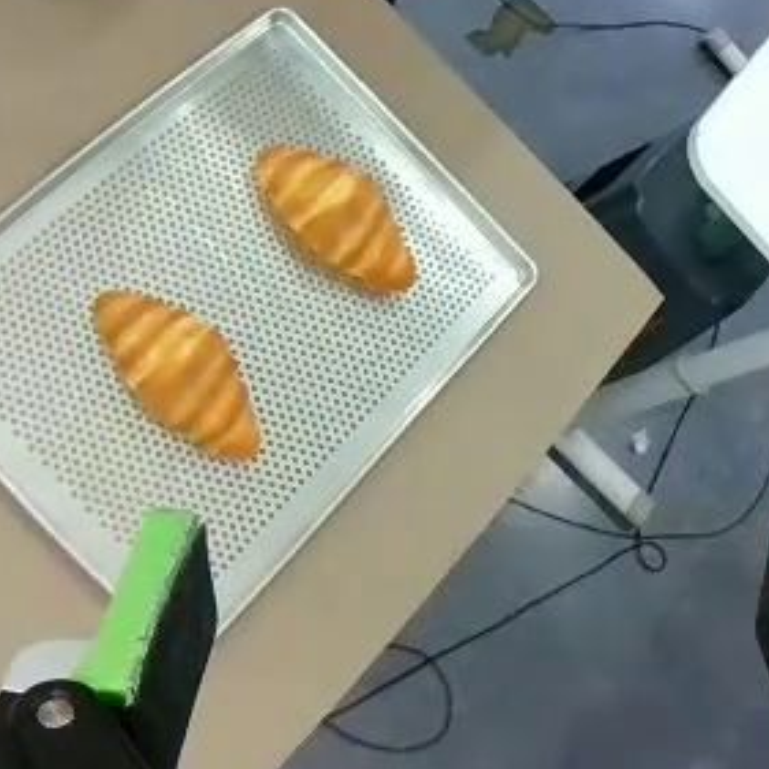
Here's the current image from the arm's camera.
In terms of real-world dimensions, which object is larger, the holey silver tray located at (154, 212) or the bread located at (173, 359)?
The holey silver tray.

Does the bread need moving right or left to be centred horizontally in the frame?
Right.

If someone slid the bread over to the holey silver tray located at (154, 212), would it travel up or down in the frame?
Up.

